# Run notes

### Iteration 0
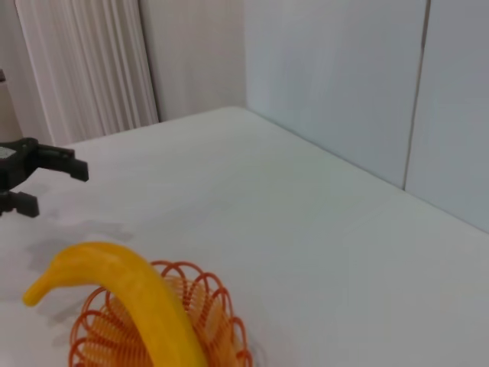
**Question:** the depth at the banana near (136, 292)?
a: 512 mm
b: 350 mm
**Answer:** b

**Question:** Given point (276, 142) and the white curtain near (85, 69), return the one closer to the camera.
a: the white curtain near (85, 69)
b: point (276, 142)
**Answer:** b

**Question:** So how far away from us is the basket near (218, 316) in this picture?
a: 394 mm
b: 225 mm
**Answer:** a


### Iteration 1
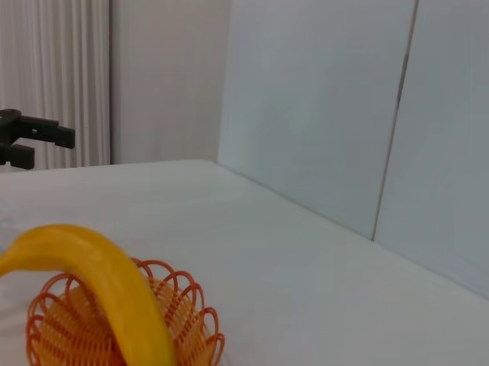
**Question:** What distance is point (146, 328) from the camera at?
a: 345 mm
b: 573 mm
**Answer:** a

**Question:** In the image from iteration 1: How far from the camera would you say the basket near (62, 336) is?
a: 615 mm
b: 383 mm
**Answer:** b

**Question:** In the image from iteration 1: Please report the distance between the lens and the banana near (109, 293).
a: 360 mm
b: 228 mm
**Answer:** a

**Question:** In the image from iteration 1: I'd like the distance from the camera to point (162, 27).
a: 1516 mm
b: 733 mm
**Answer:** a

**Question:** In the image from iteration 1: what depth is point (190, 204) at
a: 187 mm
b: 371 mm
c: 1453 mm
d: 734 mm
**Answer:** d

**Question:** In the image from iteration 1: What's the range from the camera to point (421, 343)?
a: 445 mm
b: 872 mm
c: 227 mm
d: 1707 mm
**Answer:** a

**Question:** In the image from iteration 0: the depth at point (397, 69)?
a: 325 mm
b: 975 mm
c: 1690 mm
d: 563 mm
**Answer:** d

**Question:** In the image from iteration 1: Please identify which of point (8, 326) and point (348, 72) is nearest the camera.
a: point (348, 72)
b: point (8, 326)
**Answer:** b

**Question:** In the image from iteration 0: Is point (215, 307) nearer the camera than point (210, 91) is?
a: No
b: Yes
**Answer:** b

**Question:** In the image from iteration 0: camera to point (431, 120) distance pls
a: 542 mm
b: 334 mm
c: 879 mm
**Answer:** a

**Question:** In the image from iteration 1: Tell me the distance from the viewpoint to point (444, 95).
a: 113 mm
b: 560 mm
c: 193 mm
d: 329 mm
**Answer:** b

